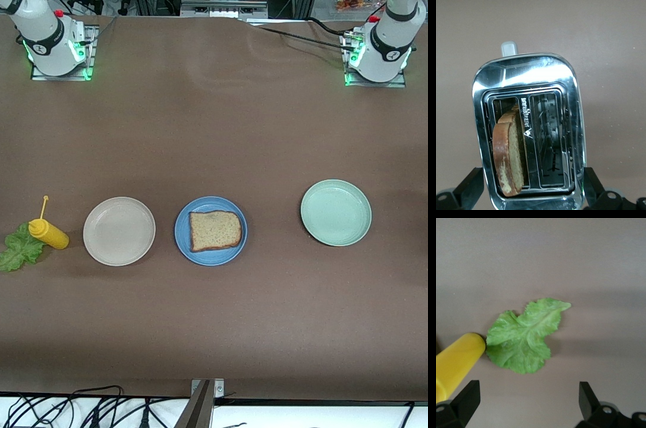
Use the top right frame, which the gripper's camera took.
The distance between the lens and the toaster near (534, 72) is 22.4 centimetres.
